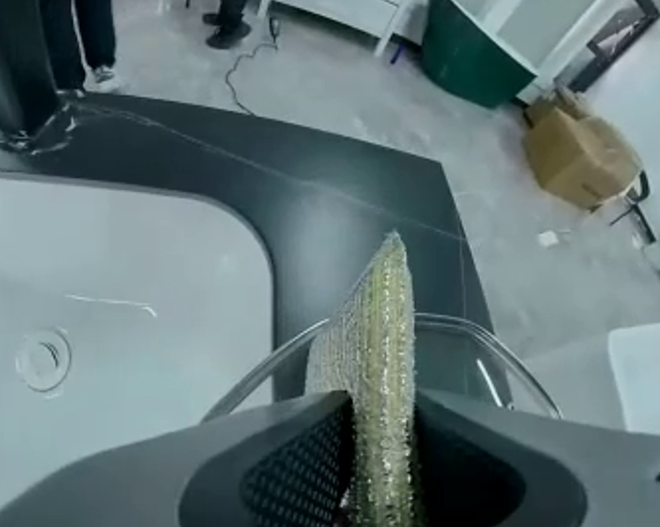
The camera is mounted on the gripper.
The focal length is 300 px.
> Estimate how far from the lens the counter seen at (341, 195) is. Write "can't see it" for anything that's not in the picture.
Maybe 254 millimeters.
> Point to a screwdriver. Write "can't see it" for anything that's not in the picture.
can't see it
